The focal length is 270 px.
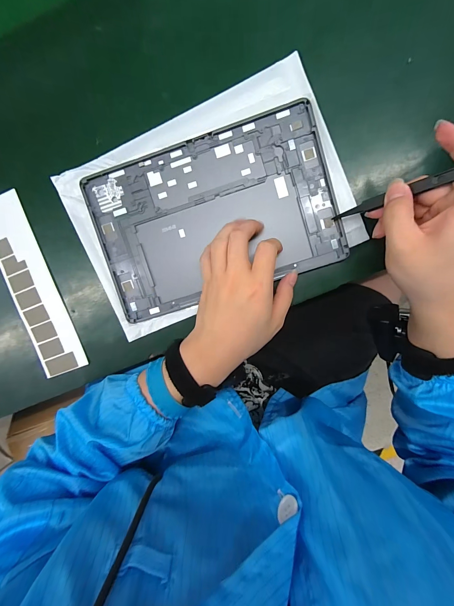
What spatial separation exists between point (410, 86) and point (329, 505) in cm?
38.6

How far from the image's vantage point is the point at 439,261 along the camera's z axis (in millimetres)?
209

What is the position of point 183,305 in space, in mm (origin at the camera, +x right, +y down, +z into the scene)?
(-49, 3, 307)

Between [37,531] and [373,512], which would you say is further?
[37,531]

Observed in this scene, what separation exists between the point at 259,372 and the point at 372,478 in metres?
0.213

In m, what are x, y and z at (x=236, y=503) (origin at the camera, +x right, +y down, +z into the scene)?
(0.008, 0.162, 0.219)

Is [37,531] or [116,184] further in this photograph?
[116,184]

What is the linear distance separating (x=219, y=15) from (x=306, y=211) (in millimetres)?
219

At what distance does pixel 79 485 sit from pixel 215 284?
0.231 metres

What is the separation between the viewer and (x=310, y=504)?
19.3 centimetres

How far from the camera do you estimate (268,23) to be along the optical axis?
27.6 cm

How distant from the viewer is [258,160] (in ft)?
0.937

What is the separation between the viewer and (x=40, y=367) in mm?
334

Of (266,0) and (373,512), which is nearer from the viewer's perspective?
(373,512)

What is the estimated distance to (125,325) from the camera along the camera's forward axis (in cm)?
31.4

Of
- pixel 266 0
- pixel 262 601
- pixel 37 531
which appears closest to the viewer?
pixel 262 601

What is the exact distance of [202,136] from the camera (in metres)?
0.283

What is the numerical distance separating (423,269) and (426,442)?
0.209 metres

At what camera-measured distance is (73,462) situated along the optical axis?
0.262 m

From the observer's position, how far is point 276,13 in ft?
0.900

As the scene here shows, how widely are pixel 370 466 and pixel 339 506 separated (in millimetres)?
77

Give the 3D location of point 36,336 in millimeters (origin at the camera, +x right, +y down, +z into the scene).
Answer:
(-235, 42, 332)

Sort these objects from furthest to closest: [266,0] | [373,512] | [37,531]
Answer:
[266,0] → [37,531] → [373,512]
